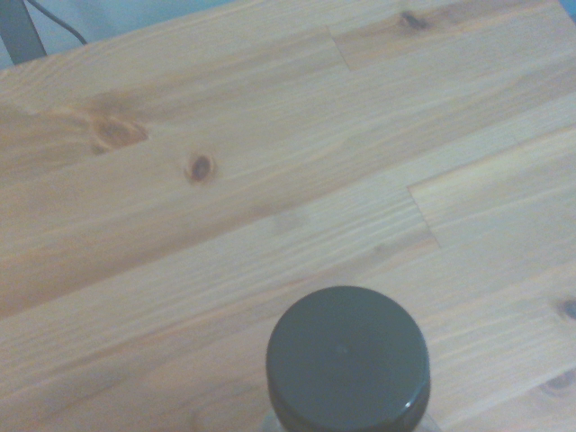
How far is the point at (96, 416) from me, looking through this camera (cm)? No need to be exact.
30
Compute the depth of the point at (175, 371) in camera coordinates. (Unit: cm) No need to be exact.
31
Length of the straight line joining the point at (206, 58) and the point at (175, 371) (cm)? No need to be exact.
22
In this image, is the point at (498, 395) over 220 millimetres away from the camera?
Yep.
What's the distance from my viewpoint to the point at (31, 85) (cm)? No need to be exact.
38
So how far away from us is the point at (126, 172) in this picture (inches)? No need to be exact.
14
